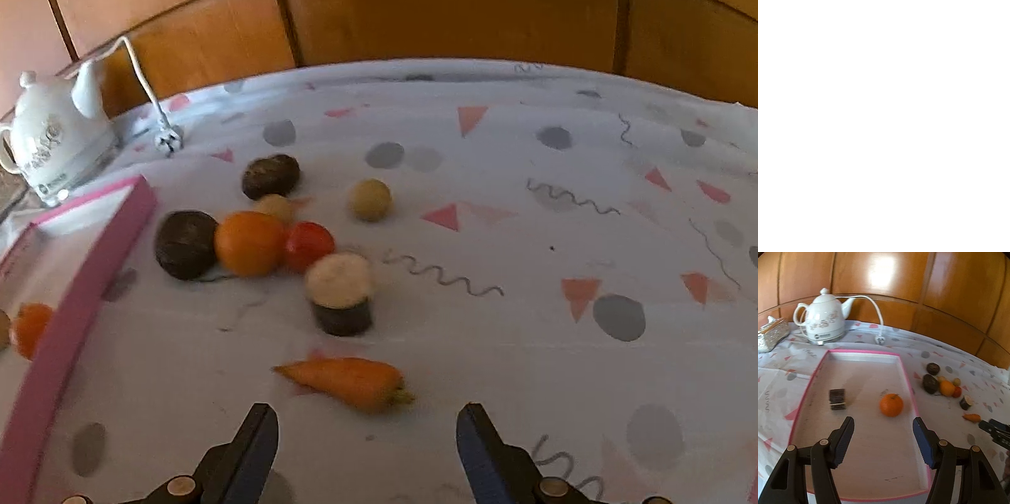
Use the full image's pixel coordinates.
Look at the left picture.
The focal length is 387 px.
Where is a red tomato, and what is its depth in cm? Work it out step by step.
Position in the image: (310, 244)
Edges: (288, 256), (326, 228)
Span in the image = √((326 − 288)² + (256 − 228)²) = 47 px
True span ≈ 2.5 cm
Depth = focal length × true span / span in the image = 387 × 2.5 / 47 = 20.6 cm
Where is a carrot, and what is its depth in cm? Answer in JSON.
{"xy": [347, 379], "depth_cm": 15.0}
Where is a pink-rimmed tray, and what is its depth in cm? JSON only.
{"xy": [79, 302], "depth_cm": 19.6}
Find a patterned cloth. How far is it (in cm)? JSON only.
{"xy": [625, 259], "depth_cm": 18.5}
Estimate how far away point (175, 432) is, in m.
0.156
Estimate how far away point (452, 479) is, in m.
0.130
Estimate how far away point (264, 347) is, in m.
0.182
